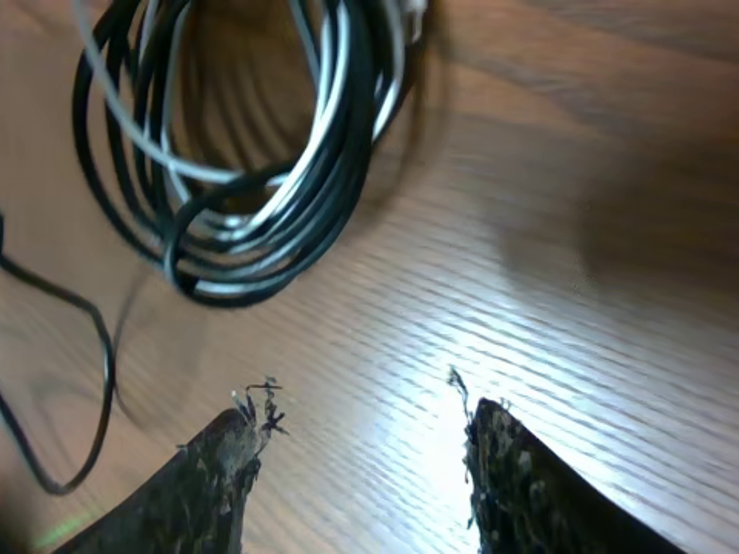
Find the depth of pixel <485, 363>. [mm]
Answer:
144 millimeters.
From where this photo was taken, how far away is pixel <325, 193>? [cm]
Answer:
14.3 centimeters.
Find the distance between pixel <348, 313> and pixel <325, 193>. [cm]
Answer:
4.4 centimeters.
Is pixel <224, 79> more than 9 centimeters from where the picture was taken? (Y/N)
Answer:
Y.
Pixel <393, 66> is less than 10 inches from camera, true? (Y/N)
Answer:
Y.
